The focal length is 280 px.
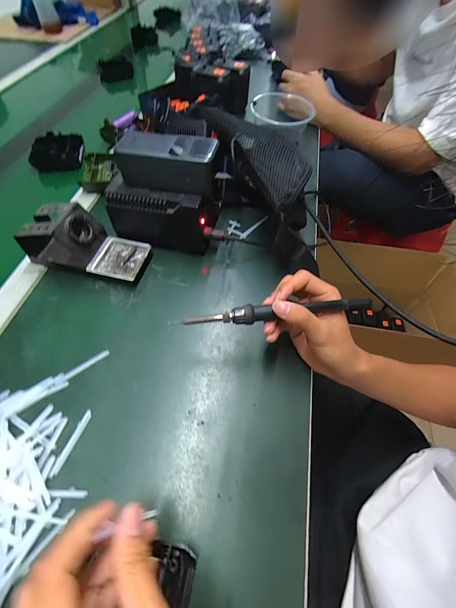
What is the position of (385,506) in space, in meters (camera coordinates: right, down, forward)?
(0.193, 0.248, 0.341)

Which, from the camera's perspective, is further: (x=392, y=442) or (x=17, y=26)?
(x=17, y=26)

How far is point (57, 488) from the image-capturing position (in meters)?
0.267

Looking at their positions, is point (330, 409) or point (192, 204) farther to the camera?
point (330, 409)

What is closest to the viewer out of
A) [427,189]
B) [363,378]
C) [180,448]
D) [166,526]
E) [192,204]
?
[166,526]

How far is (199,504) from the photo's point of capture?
26.5 cm

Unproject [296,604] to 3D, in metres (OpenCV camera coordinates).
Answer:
(0.059, 0.257, 0.239)

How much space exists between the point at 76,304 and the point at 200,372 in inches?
7.79

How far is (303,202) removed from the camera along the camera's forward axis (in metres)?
0.353

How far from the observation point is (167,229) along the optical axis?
0.419 m

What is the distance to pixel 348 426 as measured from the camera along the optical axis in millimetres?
428

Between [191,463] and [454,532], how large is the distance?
28.3 cm

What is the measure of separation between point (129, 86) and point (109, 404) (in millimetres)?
883

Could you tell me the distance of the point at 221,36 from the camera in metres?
0.744

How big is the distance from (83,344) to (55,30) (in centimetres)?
127.3

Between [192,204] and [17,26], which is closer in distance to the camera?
[192,204]

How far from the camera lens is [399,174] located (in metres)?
0.685

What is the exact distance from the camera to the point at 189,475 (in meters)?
0.278

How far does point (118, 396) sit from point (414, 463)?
401 millimetres

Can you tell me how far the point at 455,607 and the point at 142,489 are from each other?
0.289 m

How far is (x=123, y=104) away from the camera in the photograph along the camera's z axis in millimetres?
837

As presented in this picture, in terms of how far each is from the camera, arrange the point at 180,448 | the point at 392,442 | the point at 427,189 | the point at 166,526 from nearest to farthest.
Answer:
the point at 166,526 < the point at 180,448 < the point at 392,442 < the point at 427,189

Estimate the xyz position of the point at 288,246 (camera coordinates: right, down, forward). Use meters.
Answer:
(0.082, -0.078, 0.375)
